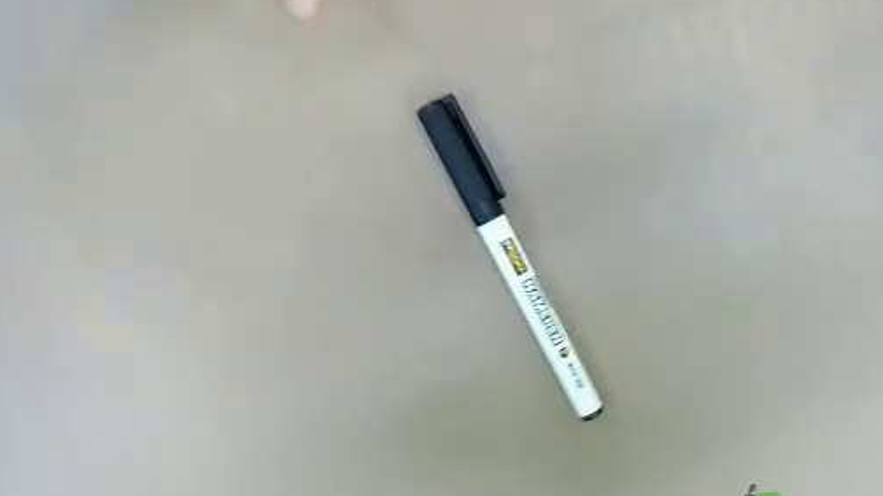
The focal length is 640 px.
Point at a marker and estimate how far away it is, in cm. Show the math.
Pixel: (445, 123)
Edge pixels: (434, 102), (597, 416)
Span in the image = sqrt((597 - 434)^2 + (416 - 102)^2) = 354 px
Physical span: about 13.8 cm
Depth = focal length * physical span / span in the image = 640 * 13.8 / 354 = 24.9 cm
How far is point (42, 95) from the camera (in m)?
0.245
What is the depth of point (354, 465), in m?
0.273
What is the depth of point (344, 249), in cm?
25.1
